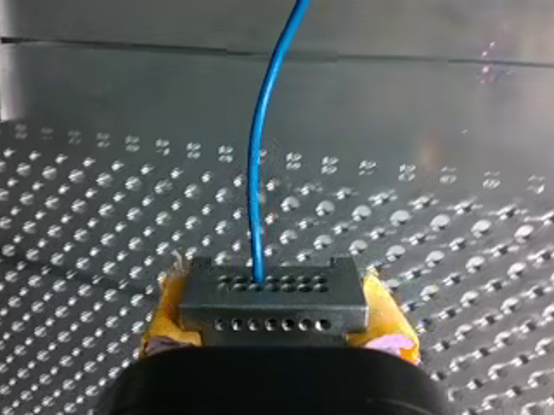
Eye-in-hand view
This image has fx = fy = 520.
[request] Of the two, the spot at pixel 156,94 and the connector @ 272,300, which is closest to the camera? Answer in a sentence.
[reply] The spot at pixel 156,94 and the connector @ 272,300 differ in depth, and the closer of them is the connector @ 272,300.
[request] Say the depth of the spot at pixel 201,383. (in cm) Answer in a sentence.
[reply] The image puts the spot at pixel 201,383 at a depth of 7.5 centimetres.
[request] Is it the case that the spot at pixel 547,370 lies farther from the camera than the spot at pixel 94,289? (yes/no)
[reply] no
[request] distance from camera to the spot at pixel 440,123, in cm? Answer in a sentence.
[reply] The image puts the spot at pixel 440,123 at a depth of 26.0 centimetres.
